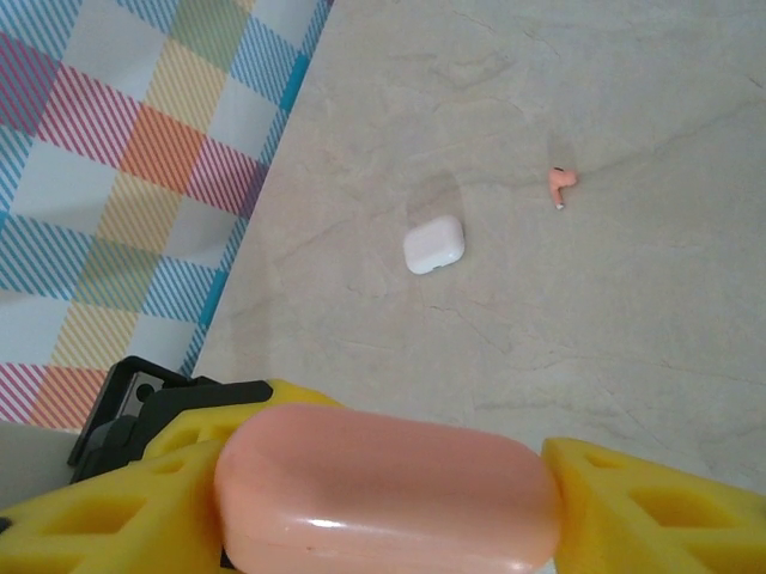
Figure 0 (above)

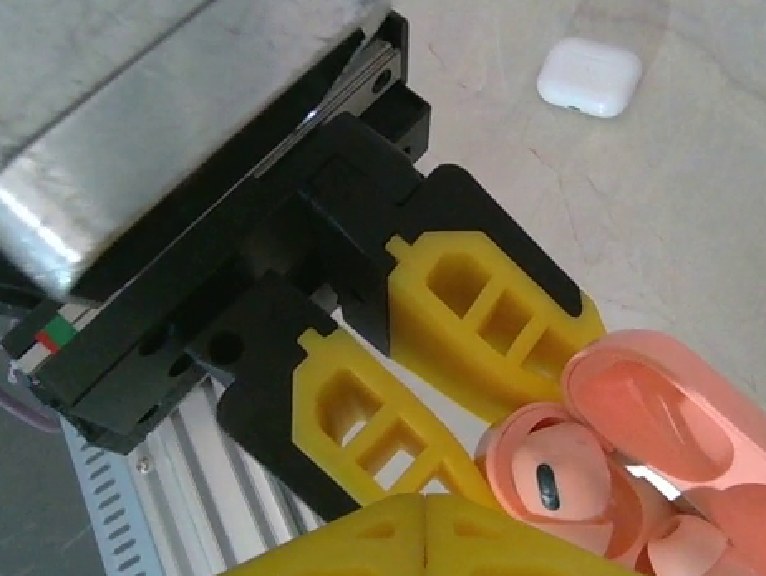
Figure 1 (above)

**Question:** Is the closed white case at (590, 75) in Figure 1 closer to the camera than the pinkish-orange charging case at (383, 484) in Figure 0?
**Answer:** No.

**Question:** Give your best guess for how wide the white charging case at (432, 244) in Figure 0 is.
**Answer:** 57 millimetres.

